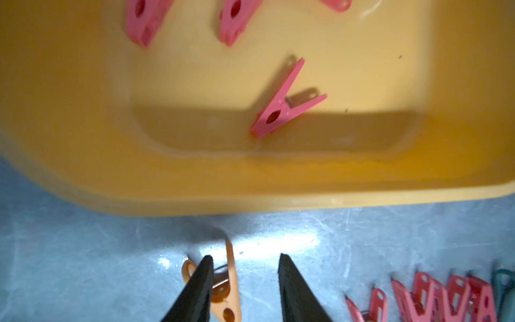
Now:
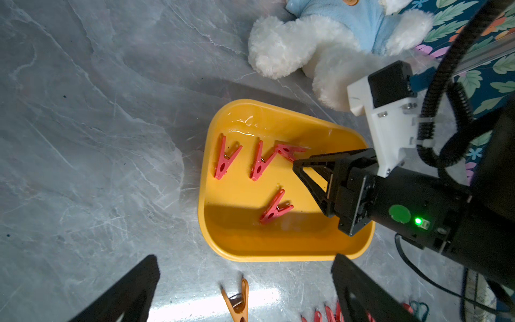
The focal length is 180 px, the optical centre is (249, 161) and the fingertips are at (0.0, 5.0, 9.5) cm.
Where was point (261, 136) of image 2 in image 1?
out of view
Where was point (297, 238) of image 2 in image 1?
[336, 163]
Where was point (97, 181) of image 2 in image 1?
out of view
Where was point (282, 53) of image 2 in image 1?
out of view
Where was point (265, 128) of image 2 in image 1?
out of view
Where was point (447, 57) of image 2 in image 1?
out of view
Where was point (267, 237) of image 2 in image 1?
[268, 163]
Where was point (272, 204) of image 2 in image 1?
[276, 92]
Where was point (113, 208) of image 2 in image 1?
out of view
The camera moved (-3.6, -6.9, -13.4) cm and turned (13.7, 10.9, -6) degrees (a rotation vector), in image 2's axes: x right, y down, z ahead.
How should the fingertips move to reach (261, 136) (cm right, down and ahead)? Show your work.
In image 1: out of view, so can't triangulate
Depth by eye ≈ 27.1 cm
Right of the camera ≈ 1.8 cm
Down from the camera ≈ -3.6 cm
Offset = (right, down, depth) - fingertips = (1.8, -3.6, 27.1) - (0.0, 5.0, 9.5) = (1.8, -8.6, 17.6) cm
Between the fingers? no
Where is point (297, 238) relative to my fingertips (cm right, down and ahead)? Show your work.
In image 1: (336, 163)
Lens distortion: small, but non-square pixels can throw off triangulation
Depth by eye ≈ 26.3 cm
Right of the camera ≈ 7.0 cm
Down from the camera ≈ 10.5 cm
Offset = (right, down, depth) - fingertips = (7.0, 10.5, 26.3) - (0.0, 5.0, 9.5) = (7.0, 5.5, 16.8) cm
Between the fingers? no
